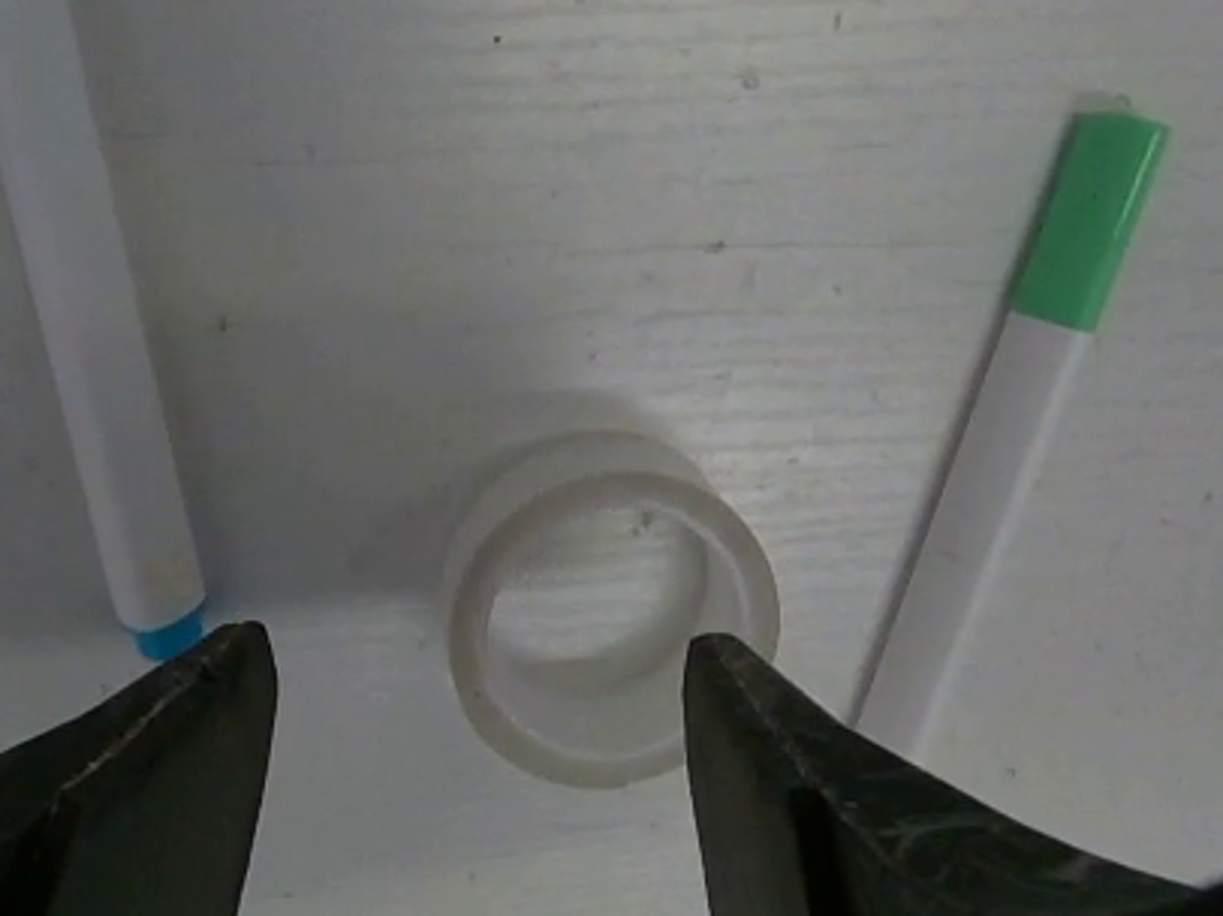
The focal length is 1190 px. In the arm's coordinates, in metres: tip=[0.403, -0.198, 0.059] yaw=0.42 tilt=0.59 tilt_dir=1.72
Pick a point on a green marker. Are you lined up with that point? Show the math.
Green marker: at (1113, 152)
Going straight down, the gripper lands at: (451, 589)
Gap right in the picture ≈ 0.096 m
Gap up in the picture ≈ 0.061 m
Picture right, in the arm's axes = (cos(yaw), sin(yaw)) = (cos(0.42), sin(0.42)) = (0.913, 0.408)
Picture up, in the arm's axes = (-sin(yaw), cos(yaw)) = (-0.408, 0.913)
Move = gap right × picture right + gap up × picture up = 0.096 × (0.913, 0.408) + 0.061 × (-0.408, 0.913) = (0.063, 0.095) m
Target = tip + move = (0.403, -0.198) + (0.063, 0.095) = (0.466, -0.103) m
Distance to move = √(0.063² + 0.095²) = 0.114 m
Lined up (within 0.02 m)? 0.114 ≥ 0.02, so no
